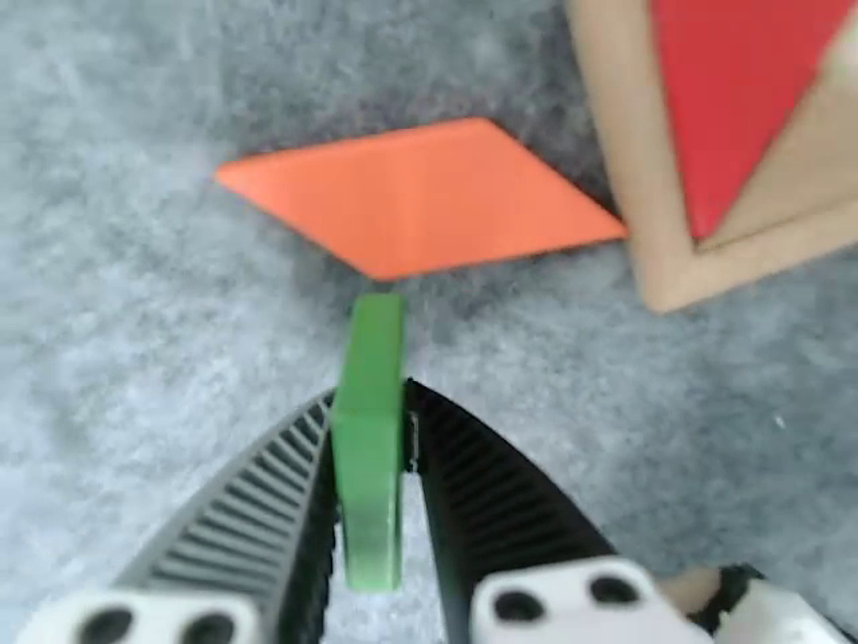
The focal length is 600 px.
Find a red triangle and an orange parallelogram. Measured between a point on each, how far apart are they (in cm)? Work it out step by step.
Red triangle: pixel (740, 59), depth: about 10.1 cm
Orange parallelogram: pixel (445, 195), depth: about 11.3 cm
Gap in the image plane: about 5.2 cm
Depth gap = 11.3 - 10.1 = 1.2 cm
Straight-line distance = sqrt(gap in the image plane^2 + depth gap^2) = sqrt(5.2^2 + 1.2^2) = 5.3 cm
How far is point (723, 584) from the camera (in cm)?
17.4
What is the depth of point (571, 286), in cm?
12.9
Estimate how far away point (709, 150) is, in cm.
10.7
